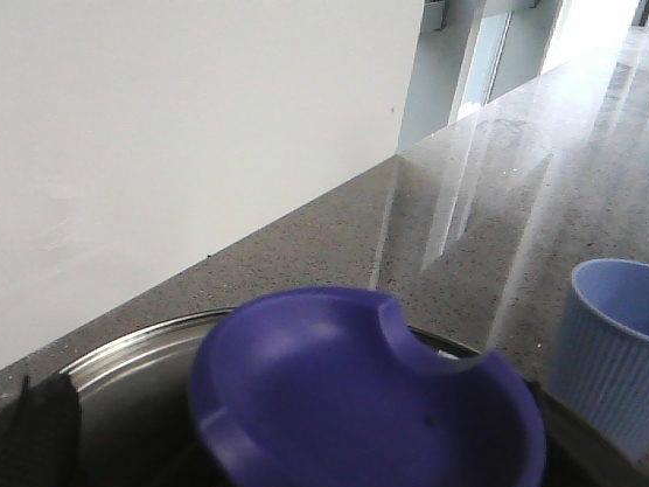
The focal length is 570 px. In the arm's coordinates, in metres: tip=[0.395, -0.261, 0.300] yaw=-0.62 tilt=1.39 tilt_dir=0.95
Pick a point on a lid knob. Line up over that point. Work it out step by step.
Lid knob: at (369, 421)
Going straight down, the gripper lands at: (280, 420)
Gap right in the picture: about 0.016 m
Gap up in the picture: about -0.007 m
Picture right, in the arm's axes = (cos(yaw), sin(yaw)) = (cos(-0.62), sin(-0.62)) = (0.814, -0.581)
Picture up, in the arm's axes = (-sin(yaw), cos(yaw)) = (0.581, 0.814)
Move = gap right * picture right + gap up * picture up = 0.016 * (0.814, -0.581) + (-0.007) * (0.581, 0.814) = (0.009, -0.015) m
Target = tip + move = (0.395, -0.261) + (0.009, -0.015) = (0.404, -0.276) m
Distance to move = sqrt(0.009^2 + (-0.015)^2) = 0.017 m
Lined up already (within 0.02 m)? 0.017 < 0.02, so yes
